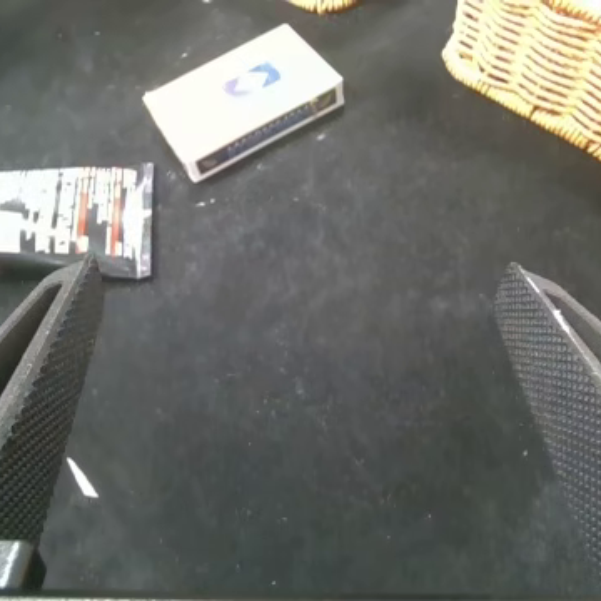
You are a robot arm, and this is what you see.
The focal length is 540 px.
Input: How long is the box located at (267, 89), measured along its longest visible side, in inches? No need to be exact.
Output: approx. 4 inches
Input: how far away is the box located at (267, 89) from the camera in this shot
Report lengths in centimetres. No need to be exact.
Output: approx. 29 centimetres
